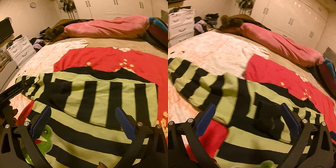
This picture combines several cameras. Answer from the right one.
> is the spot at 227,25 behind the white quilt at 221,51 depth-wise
yep
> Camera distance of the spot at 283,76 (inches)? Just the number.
15.3
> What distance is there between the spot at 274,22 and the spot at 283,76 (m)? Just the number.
2.300
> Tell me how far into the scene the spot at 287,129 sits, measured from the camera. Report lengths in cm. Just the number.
18.2
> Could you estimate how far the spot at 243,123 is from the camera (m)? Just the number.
0.175
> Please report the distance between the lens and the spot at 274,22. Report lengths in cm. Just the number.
177.0
